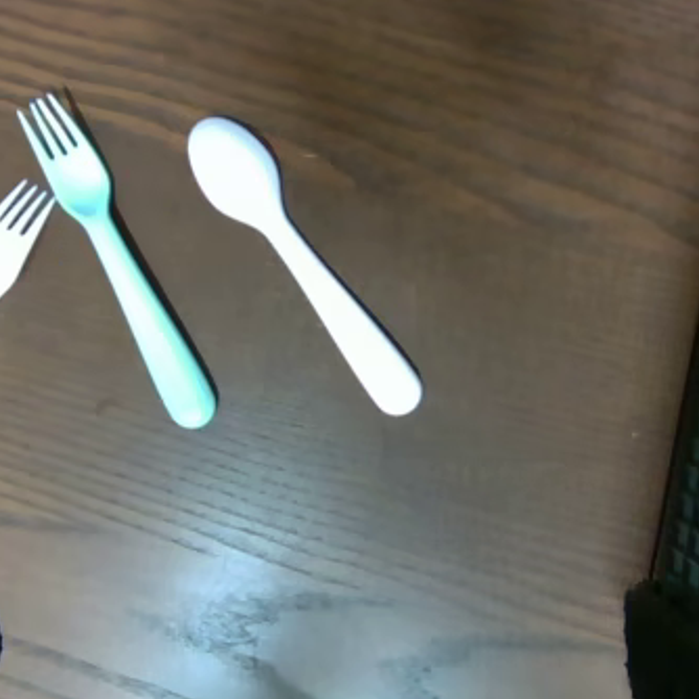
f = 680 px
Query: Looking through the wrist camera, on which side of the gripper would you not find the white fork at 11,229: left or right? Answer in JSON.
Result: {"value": "right"}
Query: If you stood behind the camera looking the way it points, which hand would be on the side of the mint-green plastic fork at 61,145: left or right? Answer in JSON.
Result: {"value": "left"}
